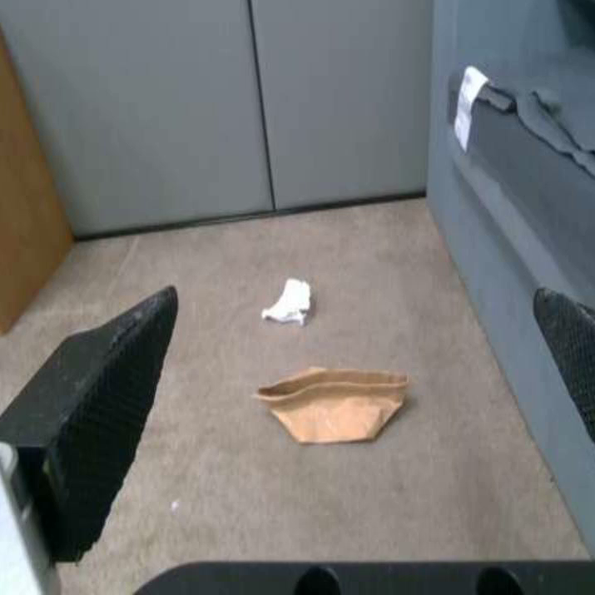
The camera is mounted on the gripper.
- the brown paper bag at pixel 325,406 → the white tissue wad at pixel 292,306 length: 23.6 cm
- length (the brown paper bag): 20.1 cm
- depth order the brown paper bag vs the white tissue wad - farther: the white tissue wad
